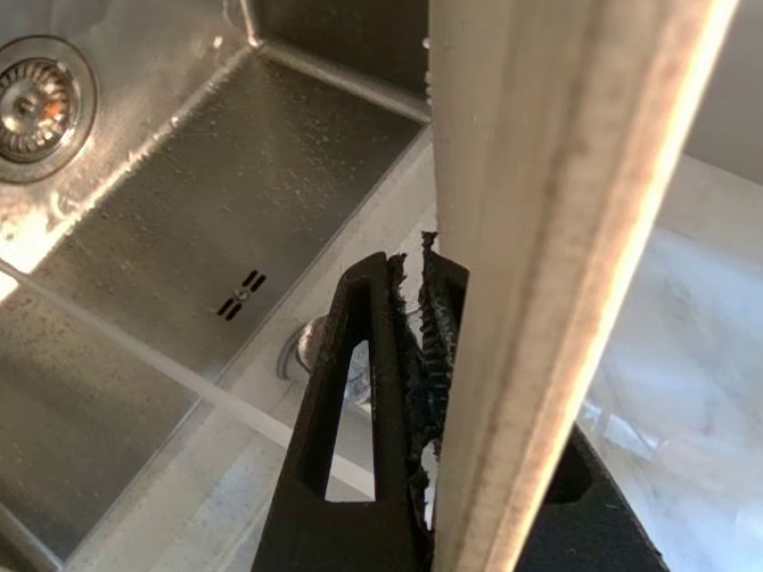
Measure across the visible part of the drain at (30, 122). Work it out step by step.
Physical size ≈ 11.2 cm
Opposite edges: (30, 37), (30, 181)
Size in the image = 181 − 37 = 144 px
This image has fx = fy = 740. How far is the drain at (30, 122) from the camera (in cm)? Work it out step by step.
Depth = focal length × physical size / size in the image = 740 × 11.2 / 144 = 57.6 cm
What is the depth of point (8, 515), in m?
0.529
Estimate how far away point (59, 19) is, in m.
0.541
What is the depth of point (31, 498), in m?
0.539
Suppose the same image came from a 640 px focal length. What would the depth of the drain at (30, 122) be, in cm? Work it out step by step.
Depth = focal length × physical size / size in the image = 640 × 11.2 / 144 = 49.8 cm
